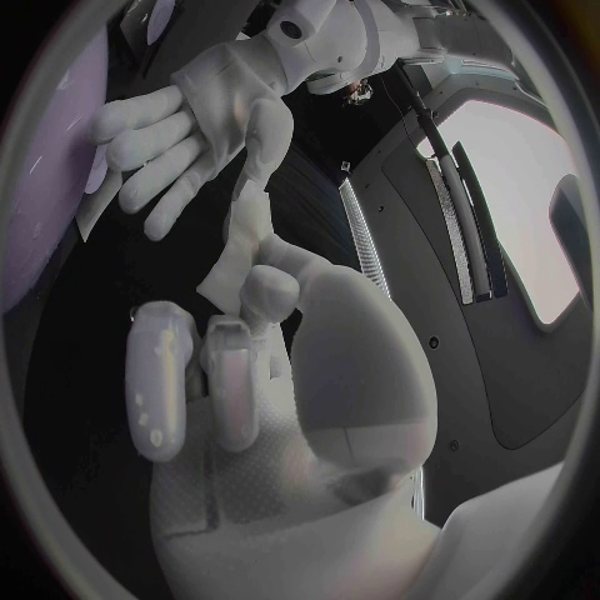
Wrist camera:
How far does the spot at [359, 118] lie from the point of view of this shot?
2.1 m
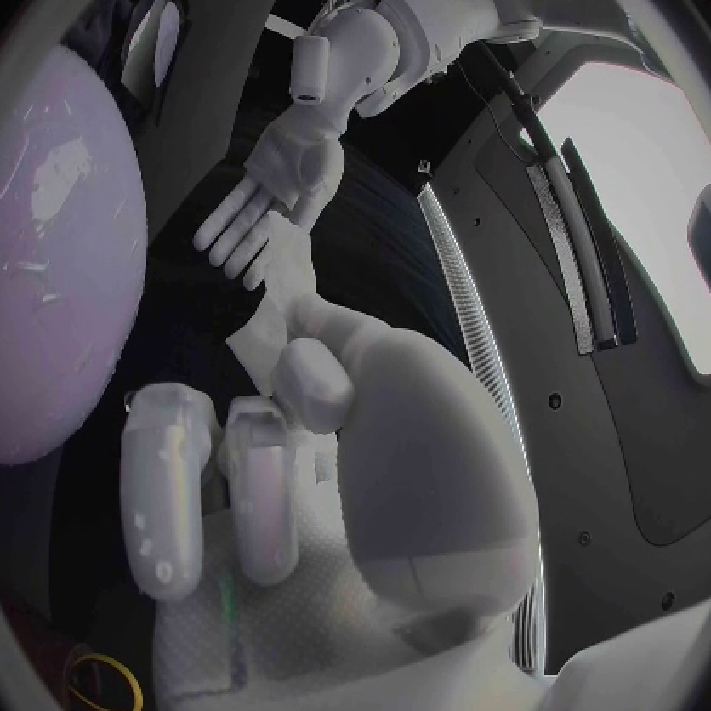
How far does the spot at [546, 255] lie from the point of view of this shot?
1.4 m
